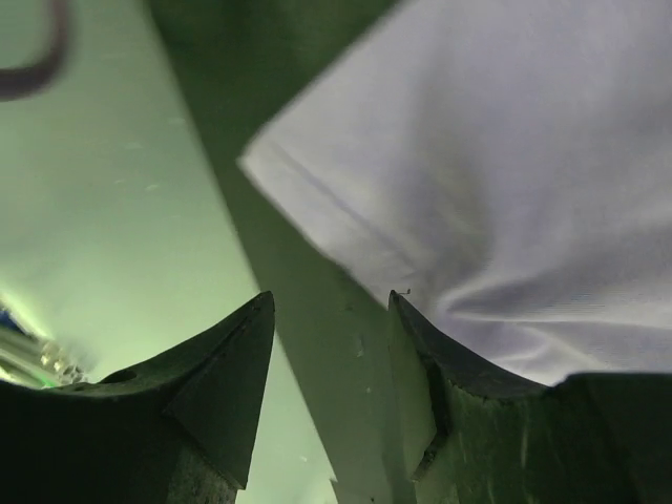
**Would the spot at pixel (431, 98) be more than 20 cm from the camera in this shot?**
no

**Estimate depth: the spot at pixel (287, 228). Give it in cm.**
Seen from the camera, the spot at pixel (287, 228) lies at a depth of 17.7 cm.

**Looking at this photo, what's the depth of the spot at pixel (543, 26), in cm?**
The distance from the camera to the spot at pixel (543, 26) is 9.8 cm.

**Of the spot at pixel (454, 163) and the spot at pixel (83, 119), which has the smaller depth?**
The nearer to the camera, of the spot at pixel (454, 163) and the spot at pixel (83, 119), is the spot at pixel (454, 163).

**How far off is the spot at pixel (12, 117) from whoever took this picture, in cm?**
From where the picture was taken, the spot at pixel (12, 117) is about 21.9 cm away.

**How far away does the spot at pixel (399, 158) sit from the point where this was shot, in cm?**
The depth of the spot at pixel (399, 158) is 13.2 cm.

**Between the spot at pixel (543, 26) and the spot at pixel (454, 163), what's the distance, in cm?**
The segment joining the spot at pixel (543, 26) and the spot at pixel (454, 163) has a length of 4.2 cm.

